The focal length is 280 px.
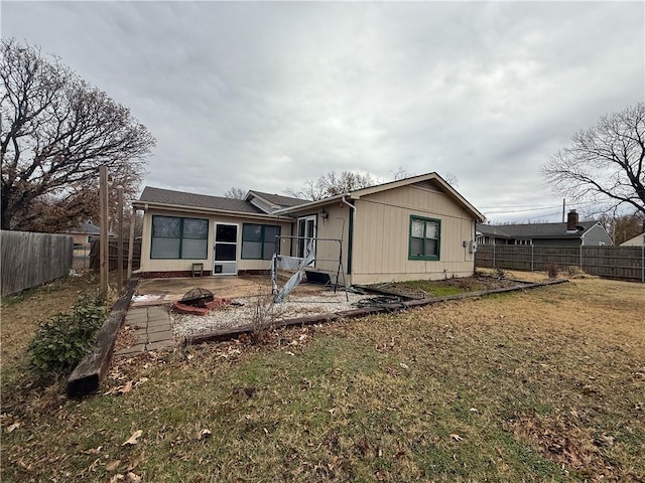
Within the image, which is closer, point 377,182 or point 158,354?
point 158,354

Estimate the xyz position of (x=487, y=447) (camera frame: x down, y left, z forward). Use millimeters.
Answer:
(1407, -1125, 1897)

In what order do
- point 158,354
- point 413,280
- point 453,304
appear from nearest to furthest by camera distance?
1. point 158,354
2. point 453,304
3. point 413,280

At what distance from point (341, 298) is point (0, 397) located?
210 inches

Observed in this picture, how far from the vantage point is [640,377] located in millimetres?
2916

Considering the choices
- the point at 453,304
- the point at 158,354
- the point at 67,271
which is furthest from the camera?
the point at 67,271

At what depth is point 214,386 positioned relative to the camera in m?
2.60

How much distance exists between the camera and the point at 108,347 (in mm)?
2955

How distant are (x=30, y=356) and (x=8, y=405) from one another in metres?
0.73

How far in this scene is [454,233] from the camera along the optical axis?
10.5m

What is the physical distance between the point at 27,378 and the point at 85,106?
1658 cm

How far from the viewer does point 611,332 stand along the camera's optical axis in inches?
176

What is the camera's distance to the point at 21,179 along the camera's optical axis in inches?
509

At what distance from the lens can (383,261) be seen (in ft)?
28.0

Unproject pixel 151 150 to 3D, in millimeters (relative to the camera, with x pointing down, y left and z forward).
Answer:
(-5400, 10114, 16453)

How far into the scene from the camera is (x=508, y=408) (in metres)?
2.37

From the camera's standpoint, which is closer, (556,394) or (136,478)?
(136,478)

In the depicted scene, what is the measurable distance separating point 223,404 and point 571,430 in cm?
272

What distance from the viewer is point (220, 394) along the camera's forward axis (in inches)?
97.2

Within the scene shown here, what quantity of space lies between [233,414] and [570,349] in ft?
14.1

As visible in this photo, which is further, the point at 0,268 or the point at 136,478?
the point at 0,268

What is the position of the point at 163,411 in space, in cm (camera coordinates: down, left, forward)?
(136, 128, 223)

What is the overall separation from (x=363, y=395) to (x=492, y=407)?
3.58ft
